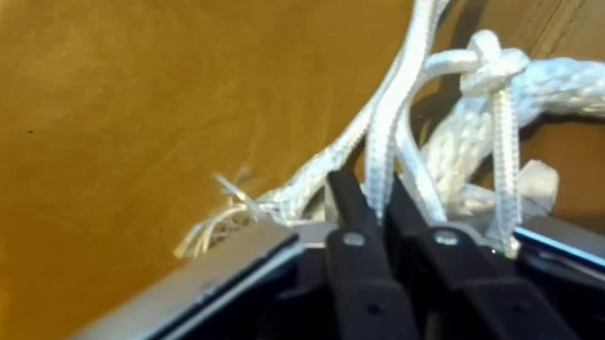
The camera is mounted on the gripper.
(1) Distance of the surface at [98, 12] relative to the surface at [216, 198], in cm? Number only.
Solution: 8.4
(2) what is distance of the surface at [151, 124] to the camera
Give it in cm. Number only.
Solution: 22.4
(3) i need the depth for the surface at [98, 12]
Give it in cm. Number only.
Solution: 22.8
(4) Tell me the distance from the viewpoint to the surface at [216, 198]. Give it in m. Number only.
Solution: 0.221
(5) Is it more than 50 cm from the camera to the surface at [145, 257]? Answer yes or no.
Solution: No.
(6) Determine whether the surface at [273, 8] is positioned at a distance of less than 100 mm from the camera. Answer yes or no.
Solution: No.
